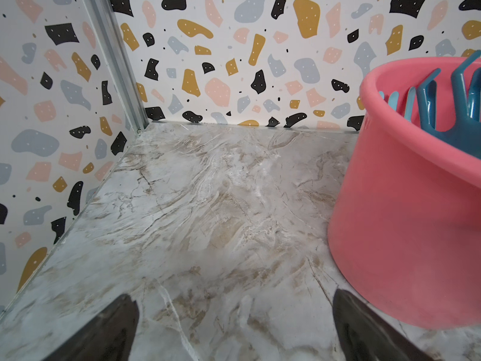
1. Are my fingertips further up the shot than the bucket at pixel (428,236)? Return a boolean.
false
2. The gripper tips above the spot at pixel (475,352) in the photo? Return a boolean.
true
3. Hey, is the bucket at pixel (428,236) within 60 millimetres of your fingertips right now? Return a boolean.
false
